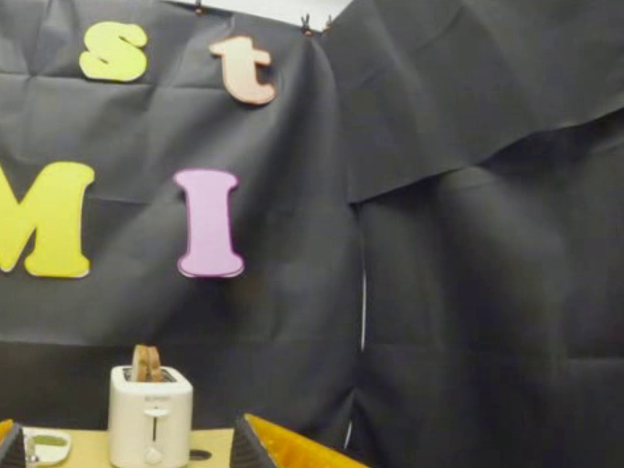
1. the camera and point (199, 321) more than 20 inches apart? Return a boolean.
True
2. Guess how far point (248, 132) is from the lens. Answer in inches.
I'd estimate 45.7 inches.
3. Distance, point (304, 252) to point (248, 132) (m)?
About 0.407 meters, straight-line.
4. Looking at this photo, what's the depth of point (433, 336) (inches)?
Roughly 36.8 inches.
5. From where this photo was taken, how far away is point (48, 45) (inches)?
That's 36.0 inches.
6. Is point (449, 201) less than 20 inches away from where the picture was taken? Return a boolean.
False
